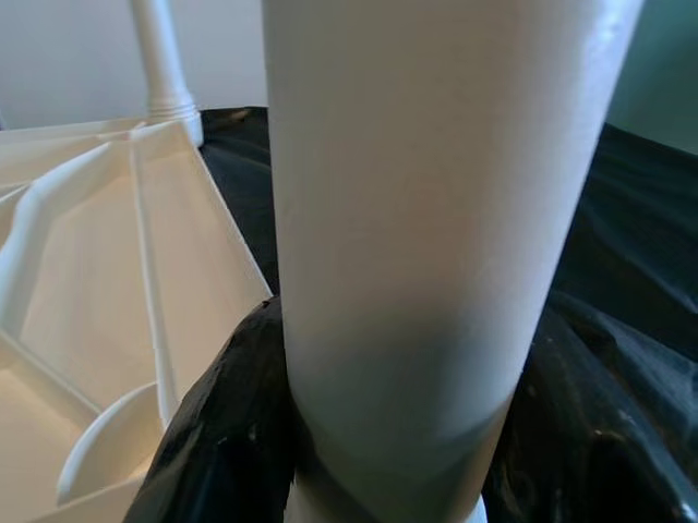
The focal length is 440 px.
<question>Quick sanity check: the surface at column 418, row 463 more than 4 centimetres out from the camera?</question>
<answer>yes</answer>
